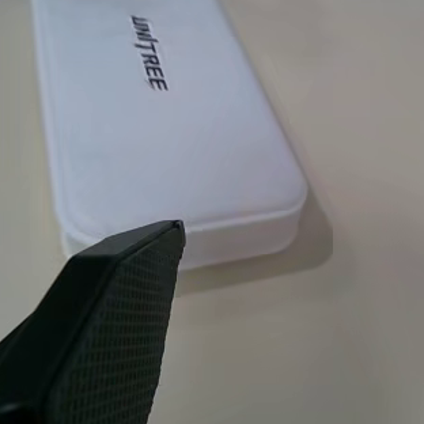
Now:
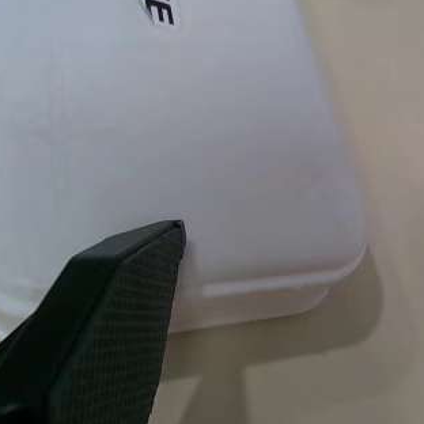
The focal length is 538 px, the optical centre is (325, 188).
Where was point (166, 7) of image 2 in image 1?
[162, 81]
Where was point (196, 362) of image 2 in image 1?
[211, 298]
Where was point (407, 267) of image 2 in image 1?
[352, 227]
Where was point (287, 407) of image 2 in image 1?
[273, 319]
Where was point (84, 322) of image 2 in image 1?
on the gripper
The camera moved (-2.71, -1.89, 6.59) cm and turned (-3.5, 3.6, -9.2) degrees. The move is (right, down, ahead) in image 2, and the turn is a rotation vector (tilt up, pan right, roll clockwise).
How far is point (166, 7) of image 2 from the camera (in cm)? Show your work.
Match in image 1: (162, 81)
Lens distortion: small
Without the rotation = (162, 81) rotated by (3.5, -3.6, 9.2) degrees = (144, 15)
Shift in x = 144 − 166 = -22 px
Pixels from centre = 144 − 325 = -181 px
Depth = (focal length × move right − pixels from centre × move ahead) ÷ shift = (538 × (-2.71) − (-181) × 6.59) ÷ (-22) = (-1457.98 − (-1192.79)) ÷ (-22) = -265.19 ÷ (-22) = 12.1 cm
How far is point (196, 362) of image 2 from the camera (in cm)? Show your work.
Match in image 1: (211, 298)
Lens distortion: small
Without the rotation = (211, 298) rotated by (3.5, -3.6, 9.2) degrees = (163, 243)
Shift in y = 243 − 362 = -119 px
Pixels from centre = 243 − 188 = 55 px
Depth = (focal length × move down − pixels from centre × move ahead) ÷ shift = (538 × (-1.89) − 55 × 6.59) ÷ (-119) = (-1016.82 − 362.45) ÷ (-119) = -1379.27 ÷ (-119) = 11.6 cm
